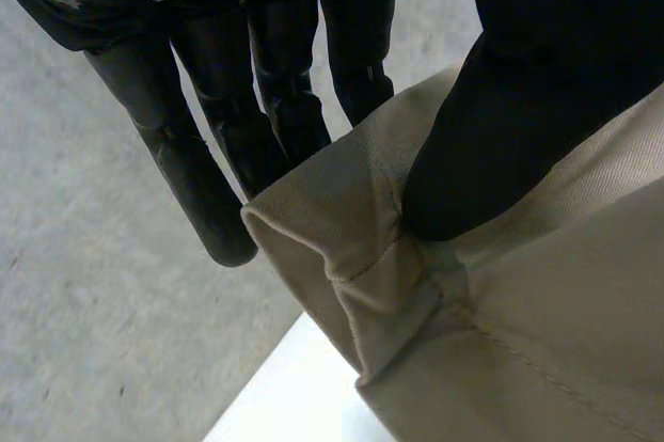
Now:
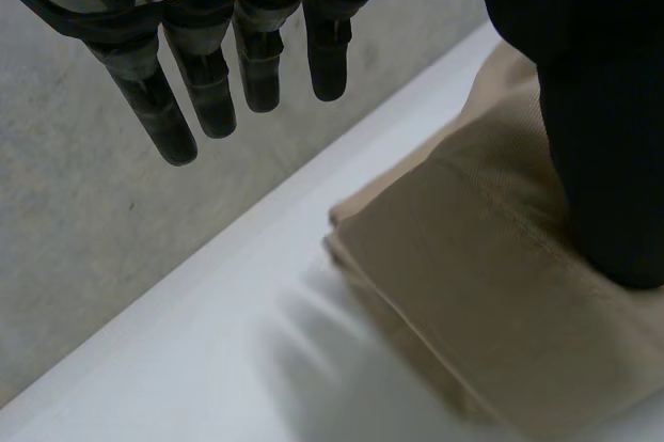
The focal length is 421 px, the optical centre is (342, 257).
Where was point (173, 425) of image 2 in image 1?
out of view
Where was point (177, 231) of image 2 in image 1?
[184, 407]
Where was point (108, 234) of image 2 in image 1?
[95, 435]
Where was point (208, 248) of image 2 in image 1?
[226, 423]
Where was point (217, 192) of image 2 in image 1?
[225, 345]
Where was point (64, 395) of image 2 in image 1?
out of view
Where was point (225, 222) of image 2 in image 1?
[242, 380]
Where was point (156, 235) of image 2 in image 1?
[158, 420]
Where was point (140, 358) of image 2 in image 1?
out of view
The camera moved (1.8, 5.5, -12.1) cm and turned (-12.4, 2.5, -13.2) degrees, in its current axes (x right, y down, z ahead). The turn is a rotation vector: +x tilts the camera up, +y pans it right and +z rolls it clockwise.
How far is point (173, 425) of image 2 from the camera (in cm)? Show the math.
In image 1: out of view, so can't triangulate
Estimated depth ≈ 27.7 cm
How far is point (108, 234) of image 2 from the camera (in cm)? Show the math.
In image 1: (95, 435)
Lens distortion: small
Corrected for the turn = (95, 435) rotated by (12.4, -2.5, 13.2) degrees = (60, 279)
Shift in x = 60 - 108 = -48 px
Pixels from centre = 60 - 342 = -282 px
Depth = (focal length · move right - pixels from centre · move ahead) / shift = (421 · 1.8 - (-282) · (-12.1)) / (-48) = (757.8 - 3412.2) / (-48) = -2654.4 / (-48) = 55.3 cm
